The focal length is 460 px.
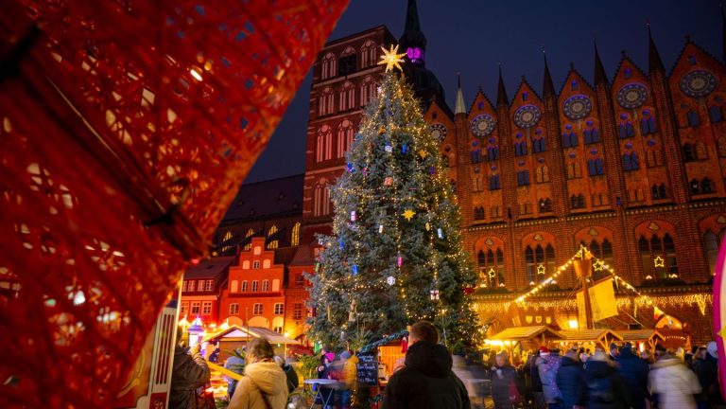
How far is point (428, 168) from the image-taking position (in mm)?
13203

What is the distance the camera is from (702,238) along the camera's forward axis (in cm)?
2309

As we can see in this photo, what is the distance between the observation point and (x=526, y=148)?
28078mm

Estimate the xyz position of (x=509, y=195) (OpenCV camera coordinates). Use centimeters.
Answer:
(880, -54, 2767)

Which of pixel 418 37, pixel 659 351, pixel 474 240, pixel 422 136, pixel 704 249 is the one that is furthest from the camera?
pixel 418 37

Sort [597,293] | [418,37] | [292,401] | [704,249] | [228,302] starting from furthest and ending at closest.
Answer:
[418,37], [228,302], [704,249], [597,293], [292,401]

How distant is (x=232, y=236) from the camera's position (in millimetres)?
51250

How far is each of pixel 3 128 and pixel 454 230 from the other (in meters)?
12.7

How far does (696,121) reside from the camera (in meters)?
24.6

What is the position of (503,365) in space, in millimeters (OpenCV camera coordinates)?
(2650, 3043, 8672)

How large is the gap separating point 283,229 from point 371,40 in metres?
20.3

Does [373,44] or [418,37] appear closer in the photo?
[373,44]

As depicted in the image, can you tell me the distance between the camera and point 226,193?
86cm

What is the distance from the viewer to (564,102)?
2798 centimetres

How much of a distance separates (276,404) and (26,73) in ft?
9.89

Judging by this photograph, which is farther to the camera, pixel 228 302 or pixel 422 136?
pixel 228 302

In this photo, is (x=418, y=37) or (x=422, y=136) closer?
(x=422, y=136)

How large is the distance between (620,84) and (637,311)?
42.7 ft

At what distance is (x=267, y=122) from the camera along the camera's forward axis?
0.85m

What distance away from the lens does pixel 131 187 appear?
26.7 inches

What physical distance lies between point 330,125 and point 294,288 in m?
14.0

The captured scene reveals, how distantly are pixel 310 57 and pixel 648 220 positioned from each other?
28.0m

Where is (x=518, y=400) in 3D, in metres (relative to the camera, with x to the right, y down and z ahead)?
(3.12, 3.93, 9.20)
